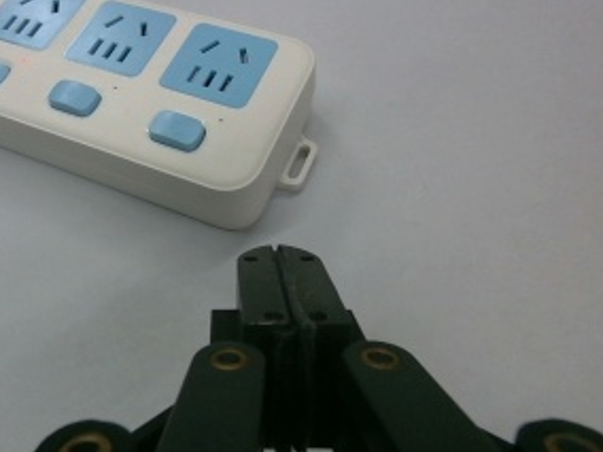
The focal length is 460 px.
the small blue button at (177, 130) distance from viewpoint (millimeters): 152
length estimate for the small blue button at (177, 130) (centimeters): 1.8
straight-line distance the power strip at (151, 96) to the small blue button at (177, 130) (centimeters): 2.0
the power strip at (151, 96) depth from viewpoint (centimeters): 16.2
